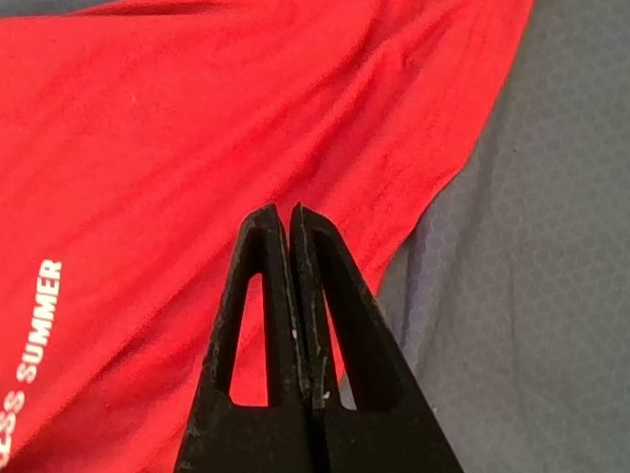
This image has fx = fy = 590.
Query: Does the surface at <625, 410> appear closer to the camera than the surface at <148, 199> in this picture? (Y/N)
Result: N.
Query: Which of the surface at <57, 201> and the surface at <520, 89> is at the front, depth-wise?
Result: The surface at <57, 201>.
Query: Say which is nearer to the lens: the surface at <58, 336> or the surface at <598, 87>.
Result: The surface at <58, 336>.
